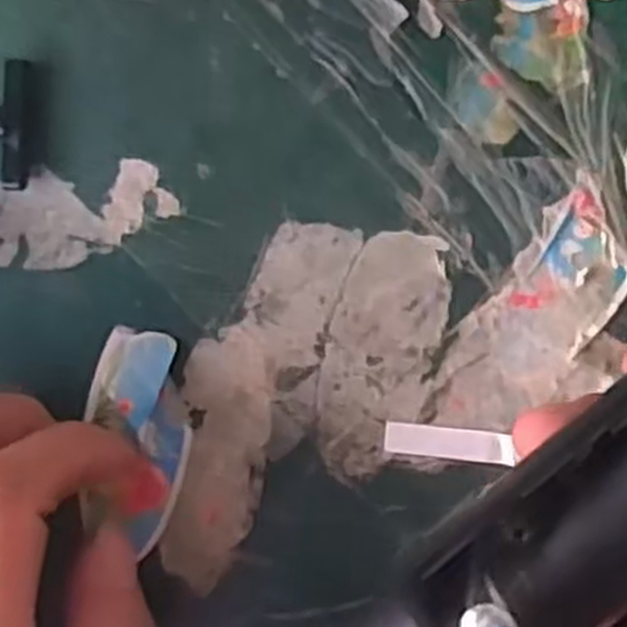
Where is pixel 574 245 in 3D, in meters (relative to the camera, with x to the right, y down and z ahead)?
(0.065, -0.017, 0.238)

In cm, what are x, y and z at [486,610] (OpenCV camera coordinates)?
(2.8, 4.7, 15.7)

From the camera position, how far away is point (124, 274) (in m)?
0.26

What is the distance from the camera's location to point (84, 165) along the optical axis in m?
0.26

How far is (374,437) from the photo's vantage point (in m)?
0.25

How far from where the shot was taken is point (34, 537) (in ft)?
0.72

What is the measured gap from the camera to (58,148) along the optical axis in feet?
0.84

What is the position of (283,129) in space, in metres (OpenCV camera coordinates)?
(-0.008, -0.047, 0.246)

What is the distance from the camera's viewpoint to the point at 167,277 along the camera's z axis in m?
0.26

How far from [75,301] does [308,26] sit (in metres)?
0.09

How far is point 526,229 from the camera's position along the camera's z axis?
0.24 m

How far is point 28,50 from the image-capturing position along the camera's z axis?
0.25m

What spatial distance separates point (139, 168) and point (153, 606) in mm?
115

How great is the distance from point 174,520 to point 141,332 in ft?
0.16

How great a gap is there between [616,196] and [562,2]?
0.164 ft

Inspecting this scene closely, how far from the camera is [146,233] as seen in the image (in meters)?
0.26

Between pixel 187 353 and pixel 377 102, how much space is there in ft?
0.27

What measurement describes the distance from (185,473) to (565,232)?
0.12 meters
